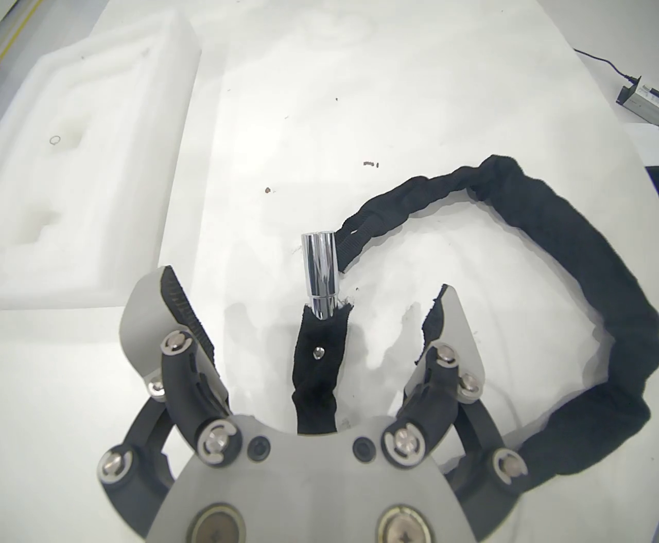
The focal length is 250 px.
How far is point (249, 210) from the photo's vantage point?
193 mm

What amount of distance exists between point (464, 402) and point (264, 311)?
0.124 m

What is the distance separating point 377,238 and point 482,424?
12.2 cm

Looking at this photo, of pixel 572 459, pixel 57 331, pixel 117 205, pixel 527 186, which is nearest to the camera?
pixel 572 459

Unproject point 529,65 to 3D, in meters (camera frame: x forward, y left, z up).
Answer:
(0.196, -0.190, 0.187)

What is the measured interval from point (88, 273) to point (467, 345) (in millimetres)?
208

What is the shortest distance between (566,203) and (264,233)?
0.189 metres

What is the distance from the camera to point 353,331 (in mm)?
154

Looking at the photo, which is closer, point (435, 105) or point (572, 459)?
point (572, 459)

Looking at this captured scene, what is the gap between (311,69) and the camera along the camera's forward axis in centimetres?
23.1

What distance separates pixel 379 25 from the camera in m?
0.236

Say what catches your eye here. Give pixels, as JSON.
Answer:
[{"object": "black fabric-sleeved chain", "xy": [566, 231]}]

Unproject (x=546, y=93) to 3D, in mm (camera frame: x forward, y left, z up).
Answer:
(185, -193, 152)

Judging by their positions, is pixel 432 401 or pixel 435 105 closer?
pixel 432 401

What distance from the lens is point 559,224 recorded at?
0.434 ft

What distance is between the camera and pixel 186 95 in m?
0.238

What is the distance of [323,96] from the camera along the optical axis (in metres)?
0.218

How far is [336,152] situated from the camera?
0.197 m
